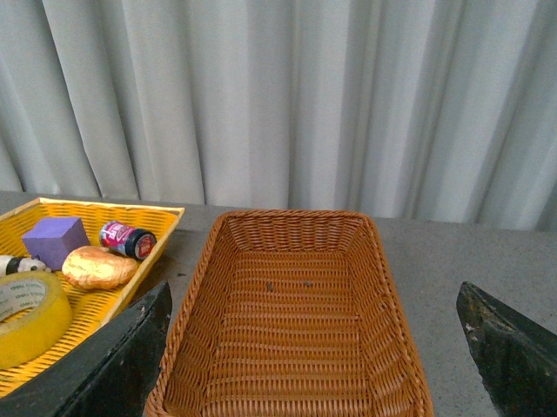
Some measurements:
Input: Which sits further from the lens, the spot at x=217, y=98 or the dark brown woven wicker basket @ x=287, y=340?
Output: It's the spot at x=217, y=98.
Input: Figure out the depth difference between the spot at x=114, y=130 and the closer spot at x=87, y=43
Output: Roughly 88 millimetres.
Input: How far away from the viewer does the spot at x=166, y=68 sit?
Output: Somewhere near 543 millimetres.
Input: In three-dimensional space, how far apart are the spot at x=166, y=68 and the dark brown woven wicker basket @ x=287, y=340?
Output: About 444 millimetres apart.
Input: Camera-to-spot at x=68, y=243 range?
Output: 493 millimetres.
